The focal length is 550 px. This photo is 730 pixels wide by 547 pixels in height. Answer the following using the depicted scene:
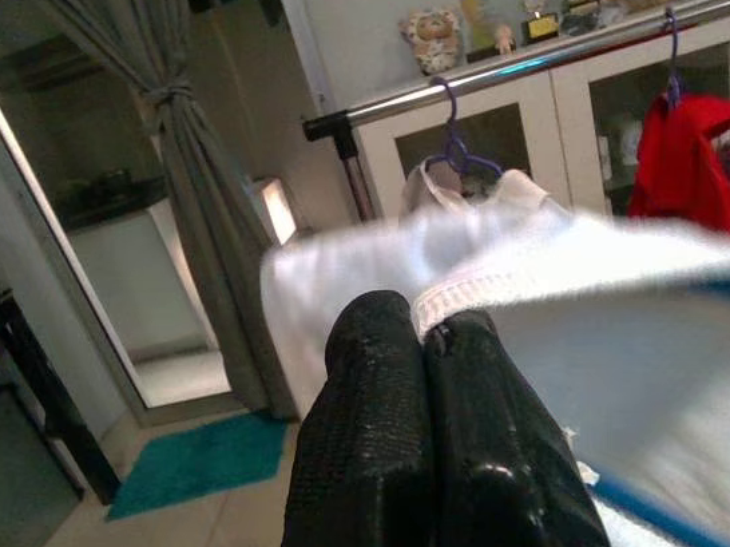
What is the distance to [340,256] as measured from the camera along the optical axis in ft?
0.408

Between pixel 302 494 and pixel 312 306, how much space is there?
0.065 meters

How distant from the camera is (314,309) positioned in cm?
12.4

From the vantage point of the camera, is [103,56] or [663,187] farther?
[103,56]

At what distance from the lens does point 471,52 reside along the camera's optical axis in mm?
1181

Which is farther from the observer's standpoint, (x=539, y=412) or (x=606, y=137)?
(x=606, y=137)

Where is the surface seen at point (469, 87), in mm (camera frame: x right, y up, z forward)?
(113, 200, 584)

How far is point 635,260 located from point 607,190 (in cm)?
98.0

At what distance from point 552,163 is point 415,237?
0.922 meters

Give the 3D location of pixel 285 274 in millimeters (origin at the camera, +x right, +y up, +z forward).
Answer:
(-19, 0, 129)

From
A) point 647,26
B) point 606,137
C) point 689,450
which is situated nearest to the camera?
point 689,450

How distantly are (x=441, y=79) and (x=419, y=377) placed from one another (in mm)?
573

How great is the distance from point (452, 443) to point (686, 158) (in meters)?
0.559

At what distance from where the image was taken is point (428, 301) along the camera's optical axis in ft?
0.268

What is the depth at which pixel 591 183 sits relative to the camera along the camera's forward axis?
0.968m

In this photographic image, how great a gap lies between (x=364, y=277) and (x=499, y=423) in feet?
0.199

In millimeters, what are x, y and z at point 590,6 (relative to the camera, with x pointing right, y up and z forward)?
(452, 536, 1080)

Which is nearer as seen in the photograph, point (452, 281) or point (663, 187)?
point (452, 281)

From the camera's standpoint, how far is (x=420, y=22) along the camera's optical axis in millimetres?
1192

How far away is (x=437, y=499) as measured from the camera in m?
0.061

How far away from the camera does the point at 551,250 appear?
9.4cm

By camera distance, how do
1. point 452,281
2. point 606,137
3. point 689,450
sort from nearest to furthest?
1. point 452,281
2. point 689,450
3. point 606,137

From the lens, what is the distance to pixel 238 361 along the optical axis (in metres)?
1.365
